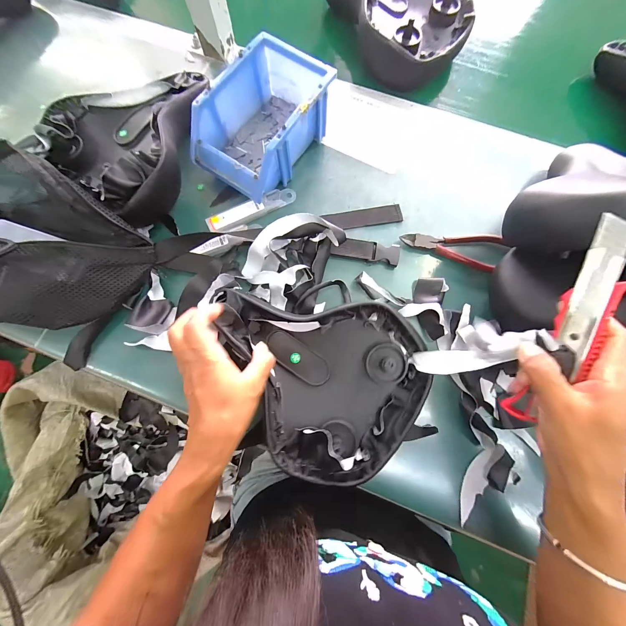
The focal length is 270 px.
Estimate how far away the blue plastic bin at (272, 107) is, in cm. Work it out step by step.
Edge pixels: (304, 52), (219, 178)
Real span ≈ 20.2 cm
Span in the image = √((304 - 219)² + (178 - 52)²) = 152 px
Distance from the camera = focal length · real span / span in the image = 270 · 20.2 / 152 = 35.9 cm
